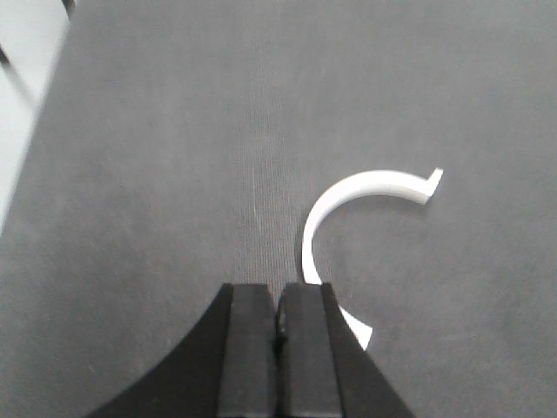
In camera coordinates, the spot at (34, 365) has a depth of 35 cm.
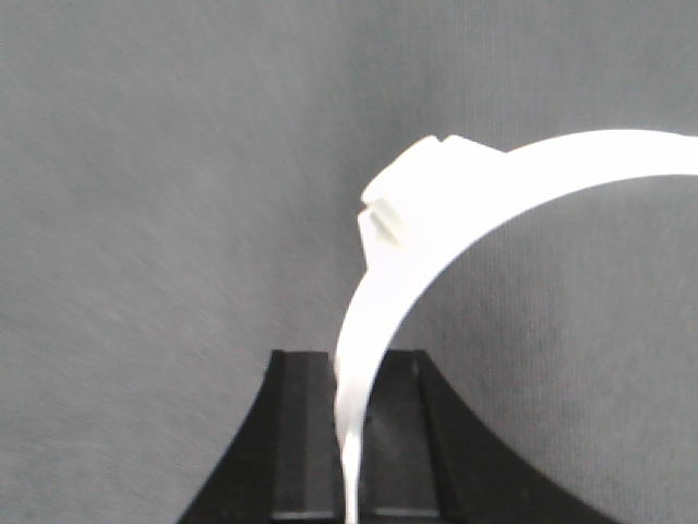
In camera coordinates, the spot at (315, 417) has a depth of 10 cm.
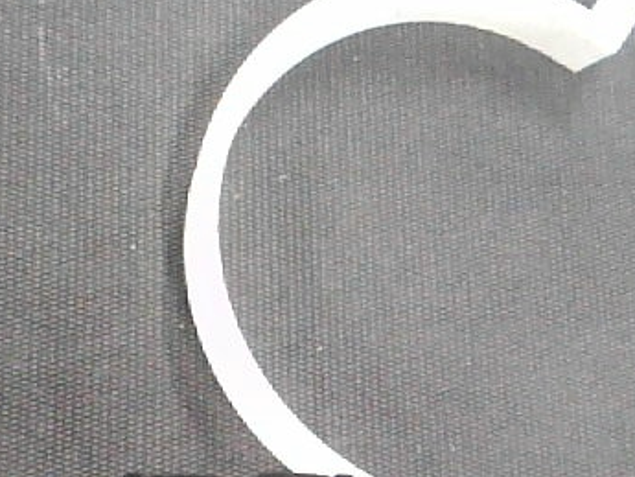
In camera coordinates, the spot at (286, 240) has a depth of 26 cm.
